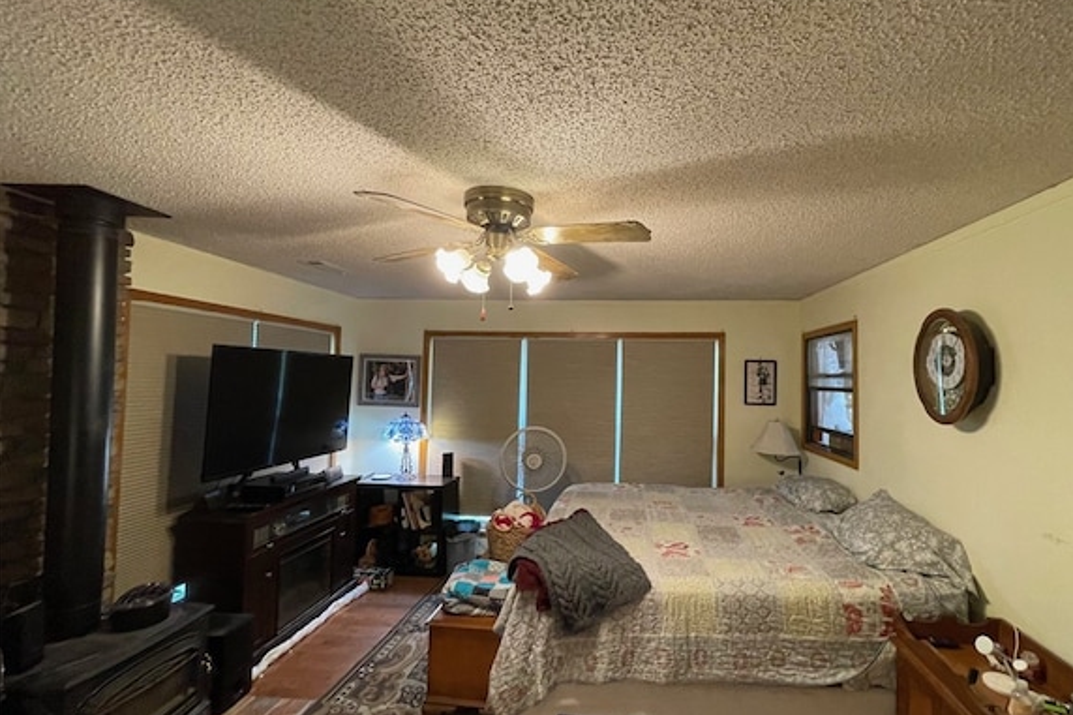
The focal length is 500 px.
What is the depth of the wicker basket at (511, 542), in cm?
284.2
